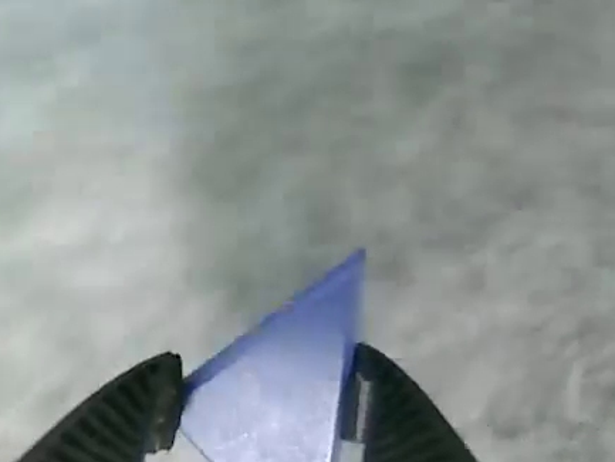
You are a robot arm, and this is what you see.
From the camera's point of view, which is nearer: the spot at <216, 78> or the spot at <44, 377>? Comparing how far the spot at <216, 78> and the spot at <44, 377> are from the camera, the nearer is the spot at <216, 78>.
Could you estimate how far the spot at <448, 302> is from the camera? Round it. The spot at <448, 302> is at a depth of 6 inches.
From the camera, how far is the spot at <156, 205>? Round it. From where the picture was taken, the spot at <156, 205> is about 5 inches away.
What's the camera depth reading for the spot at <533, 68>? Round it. The depth of the spot at <533, 68> is 5 inches.
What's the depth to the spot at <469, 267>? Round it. The distance from the camera to the spot at <469, 267> is 6 inches.
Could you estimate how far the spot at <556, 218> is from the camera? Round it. The depth of the spot at <556, 218> is 5 inches.
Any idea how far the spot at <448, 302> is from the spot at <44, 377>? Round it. The spot at <448, 302> and the spot at <44, 377> are 4 inches apart.
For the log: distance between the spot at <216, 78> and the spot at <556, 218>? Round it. The estimated distance from the spot at <556, 218> to the spot at <216, 78> is 3 inches.
